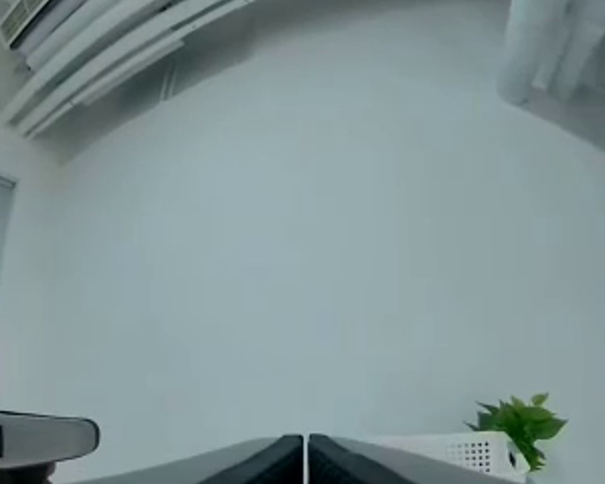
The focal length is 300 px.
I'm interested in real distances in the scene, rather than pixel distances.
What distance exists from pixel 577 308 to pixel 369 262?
0.66m

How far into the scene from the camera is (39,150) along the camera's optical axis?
1791mm

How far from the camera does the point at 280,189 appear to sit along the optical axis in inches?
45.35

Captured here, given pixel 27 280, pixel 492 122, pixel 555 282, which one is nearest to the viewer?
pixel 555 282

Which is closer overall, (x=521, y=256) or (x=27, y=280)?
(x=521, y=256)

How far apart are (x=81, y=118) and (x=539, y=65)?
278.1 cm

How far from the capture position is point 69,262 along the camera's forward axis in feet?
5.06

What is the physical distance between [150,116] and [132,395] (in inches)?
58.38

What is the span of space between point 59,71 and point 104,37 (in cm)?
39.6

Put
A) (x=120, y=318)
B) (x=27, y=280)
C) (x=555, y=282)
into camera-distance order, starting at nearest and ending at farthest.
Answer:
(x=555, y=282) < (x=120, y=318) < (x=27, y=280)

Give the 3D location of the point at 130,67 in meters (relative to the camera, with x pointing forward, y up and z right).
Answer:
(1.483, 0.987, -0.946)

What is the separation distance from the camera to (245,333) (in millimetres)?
1025

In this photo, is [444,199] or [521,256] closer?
[521,256]

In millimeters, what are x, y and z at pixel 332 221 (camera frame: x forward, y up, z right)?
(1037, 70, 103)

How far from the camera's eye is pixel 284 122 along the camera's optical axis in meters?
1.25

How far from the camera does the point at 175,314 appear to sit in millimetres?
1157

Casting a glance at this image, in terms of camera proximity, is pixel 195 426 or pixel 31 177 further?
pixel 31 177

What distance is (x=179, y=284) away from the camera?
3.909 feet

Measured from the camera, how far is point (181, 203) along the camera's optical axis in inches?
51.97

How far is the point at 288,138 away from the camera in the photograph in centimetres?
121.3

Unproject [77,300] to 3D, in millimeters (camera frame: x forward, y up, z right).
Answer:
(1419, -290, -1220)

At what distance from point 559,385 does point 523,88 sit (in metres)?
0.97

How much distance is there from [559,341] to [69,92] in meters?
2.56
